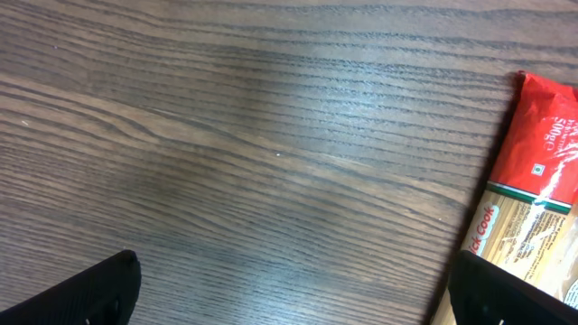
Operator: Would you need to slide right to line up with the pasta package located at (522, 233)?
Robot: yes
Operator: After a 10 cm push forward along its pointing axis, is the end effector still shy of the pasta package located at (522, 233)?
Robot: no
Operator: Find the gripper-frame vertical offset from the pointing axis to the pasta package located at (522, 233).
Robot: 3.7 cm down
